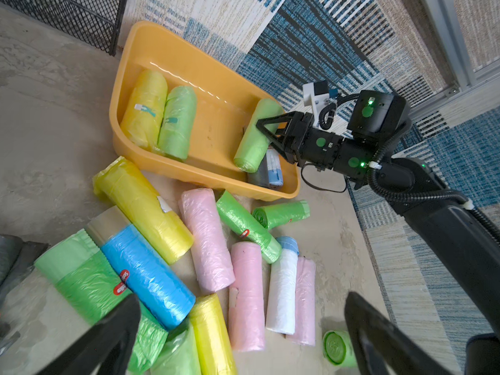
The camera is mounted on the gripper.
jaw alignment to the orange-yellow storage box near (136, 42) (cm) = left 16.8, then up 12.3
distance from camera to the orange-yellow storage box near (136, 42) (cm) = 32.8
